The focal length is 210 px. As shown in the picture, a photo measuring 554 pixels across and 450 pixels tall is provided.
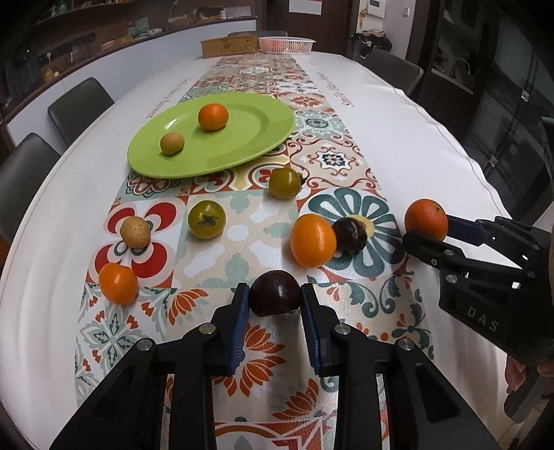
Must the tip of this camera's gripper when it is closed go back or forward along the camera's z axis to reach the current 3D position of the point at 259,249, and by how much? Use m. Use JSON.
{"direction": "forward", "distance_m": 0.027}

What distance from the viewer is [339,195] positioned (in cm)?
18.8

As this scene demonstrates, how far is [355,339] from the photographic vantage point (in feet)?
0.230

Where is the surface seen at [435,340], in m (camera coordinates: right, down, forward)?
(0.123, 0.081, 0.113)

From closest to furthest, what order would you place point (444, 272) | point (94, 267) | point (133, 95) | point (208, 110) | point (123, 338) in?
point (444, 272) < point (123, 338) < point (94, 267) < point (208, 110) < point (133, 95)

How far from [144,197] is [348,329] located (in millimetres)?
212

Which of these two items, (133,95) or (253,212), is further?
(133,95)

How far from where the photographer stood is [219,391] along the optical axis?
101mm

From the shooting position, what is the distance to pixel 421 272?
14.6 centimetres

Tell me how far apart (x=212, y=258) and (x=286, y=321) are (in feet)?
0.230

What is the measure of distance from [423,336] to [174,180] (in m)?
0.266

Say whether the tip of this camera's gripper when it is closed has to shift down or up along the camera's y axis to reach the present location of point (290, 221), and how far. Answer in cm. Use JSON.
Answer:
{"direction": "up", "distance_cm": 4.6}

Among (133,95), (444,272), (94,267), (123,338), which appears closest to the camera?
(444,272)

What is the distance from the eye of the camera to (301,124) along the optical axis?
26.3cm

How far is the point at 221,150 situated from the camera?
21.7cm

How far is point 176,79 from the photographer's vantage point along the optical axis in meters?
0.468

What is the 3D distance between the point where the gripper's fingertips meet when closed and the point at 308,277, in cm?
2.8

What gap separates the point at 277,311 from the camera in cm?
10.9

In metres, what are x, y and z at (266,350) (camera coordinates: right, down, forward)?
(-0.005, 0.071, 0.118)

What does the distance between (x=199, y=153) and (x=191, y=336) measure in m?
0.201

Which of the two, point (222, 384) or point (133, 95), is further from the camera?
point (133, 95)

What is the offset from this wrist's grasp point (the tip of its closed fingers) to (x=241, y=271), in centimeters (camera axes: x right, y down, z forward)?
(-2.3, -0.9, 1.7)

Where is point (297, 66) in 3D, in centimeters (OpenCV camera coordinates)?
(7.1, -52.6, 50.7)

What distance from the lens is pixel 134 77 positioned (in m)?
0.937

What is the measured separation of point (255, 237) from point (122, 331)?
0.422ft

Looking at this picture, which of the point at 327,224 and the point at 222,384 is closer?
the point at 222,384

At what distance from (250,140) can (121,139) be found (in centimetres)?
24.7
